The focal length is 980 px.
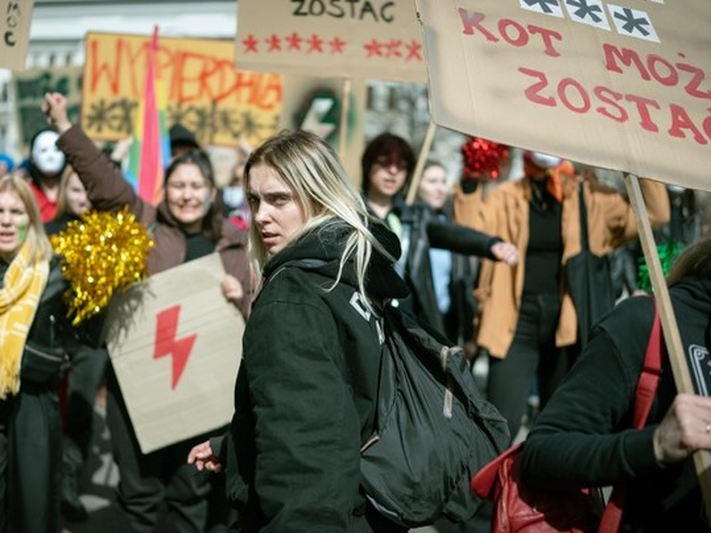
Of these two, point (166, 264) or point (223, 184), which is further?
point (223, 184)

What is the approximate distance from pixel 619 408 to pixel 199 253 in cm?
307

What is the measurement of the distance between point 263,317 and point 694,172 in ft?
3.51

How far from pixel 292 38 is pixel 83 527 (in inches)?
120

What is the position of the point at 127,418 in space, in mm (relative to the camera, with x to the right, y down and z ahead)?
(-1085, 726, 4614)

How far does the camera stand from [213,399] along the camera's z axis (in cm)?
452

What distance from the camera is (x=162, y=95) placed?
270 inches

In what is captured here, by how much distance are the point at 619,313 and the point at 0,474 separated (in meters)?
2.80

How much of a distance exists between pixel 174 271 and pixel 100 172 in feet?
2.06

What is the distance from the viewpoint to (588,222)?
5.59 metres

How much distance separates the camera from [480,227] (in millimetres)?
5773

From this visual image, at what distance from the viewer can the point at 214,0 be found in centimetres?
4775

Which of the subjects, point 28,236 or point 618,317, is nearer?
point 618,317

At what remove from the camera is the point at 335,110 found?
8194 millimetres

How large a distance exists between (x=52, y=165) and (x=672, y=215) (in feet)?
13.9

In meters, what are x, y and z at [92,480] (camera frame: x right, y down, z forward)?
(-1.72, 1.41, 6.34)

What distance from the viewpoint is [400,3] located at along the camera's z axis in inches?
234

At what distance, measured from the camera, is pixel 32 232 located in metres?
4.31

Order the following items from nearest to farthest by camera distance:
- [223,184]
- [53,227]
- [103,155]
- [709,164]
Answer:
1. [709,164]
2. [103,155]
3. [53,227]
4. [223,184]

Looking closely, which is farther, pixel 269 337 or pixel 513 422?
pixel 513 422

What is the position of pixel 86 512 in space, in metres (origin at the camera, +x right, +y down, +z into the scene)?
(-1.55, 1.42, 5.58)

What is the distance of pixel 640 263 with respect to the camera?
16.8 ft

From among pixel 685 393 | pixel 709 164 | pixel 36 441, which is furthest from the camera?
pixel 36 441
